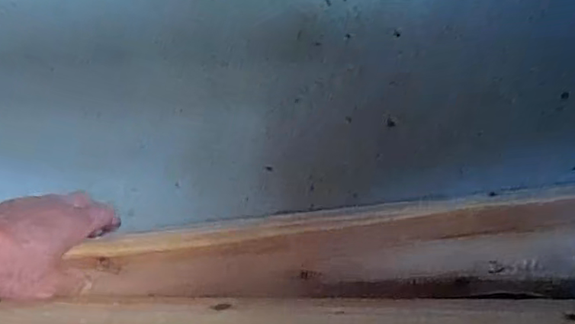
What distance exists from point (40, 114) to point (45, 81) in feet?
0.102

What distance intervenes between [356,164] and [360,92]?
5.9 cm

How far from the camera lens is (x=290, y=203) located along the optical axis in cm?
47.5

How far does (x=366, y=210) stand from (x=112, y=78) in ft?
0.744

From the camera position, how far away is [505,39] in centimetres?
39.1

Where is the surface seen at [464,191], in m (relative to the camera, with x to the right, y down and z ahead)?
(0.133, 0.022, 0.440)

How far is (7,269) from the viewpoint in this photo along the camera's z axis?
372 millimetres

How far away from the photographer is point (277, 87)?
43.4 cm

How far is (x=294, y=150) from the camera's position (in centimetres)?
45.7

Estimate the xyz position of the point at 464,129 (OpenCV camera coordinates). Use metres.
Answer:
(0.128, -0.024, 0.422)

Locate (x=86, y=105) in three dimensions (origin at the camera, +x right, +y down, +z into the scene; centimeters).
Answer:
(-16.5, -4.6, 47.5)

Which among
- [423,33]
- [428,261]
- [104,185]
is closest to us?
[423,33]

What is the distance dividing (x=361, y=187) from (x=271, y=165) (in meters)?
0.073

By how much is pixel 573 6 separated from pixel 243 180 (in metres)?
0.268

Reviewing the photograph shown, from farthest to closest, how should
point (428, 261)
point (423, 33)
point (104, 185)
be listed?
point (104, 185) > point (428, 261) > point (423, 33)

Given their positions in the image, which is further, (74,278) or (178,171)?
(178,171)

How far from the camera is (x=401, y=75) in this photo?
41.5 centimetres

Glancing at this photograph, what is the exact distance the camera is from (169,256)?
48.8 cm

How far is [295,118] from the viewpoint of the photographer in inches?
17.47

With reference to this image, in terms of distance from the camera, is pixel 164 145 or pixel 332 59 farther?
pixel 164 145

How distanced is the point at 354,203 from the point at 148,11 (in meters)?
0.215

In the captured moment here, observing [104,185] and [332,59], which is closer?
[332,59]

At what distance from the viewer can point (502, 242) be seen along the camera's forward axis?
1.427 ft
